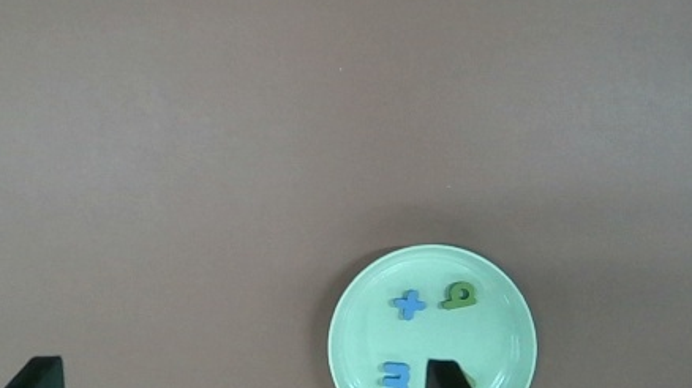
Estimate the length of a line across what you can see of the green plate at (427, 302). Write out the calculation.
Physical size: about 19.9 cm
Edges: (333, 372), (530, 314)
Size in pixels = sqrt((530 - 333)^2 + (372 - 314)^2) = 205 px
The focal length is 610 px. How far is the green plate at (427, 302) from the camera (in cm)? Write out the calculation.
Depth = focal length * physical size / size in pixels = 610 * 19.9 / 205 = 59.2 cm
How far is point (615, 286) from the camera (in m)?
0.61
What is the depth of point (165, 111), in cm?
62.8
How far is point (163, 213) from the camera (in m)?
0.63
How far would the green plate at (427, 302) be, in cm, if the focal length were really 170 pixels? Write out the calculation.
Depth = focal length * physical size / size in pixels = 170 * 19.9 / 205 = 16.5 cm
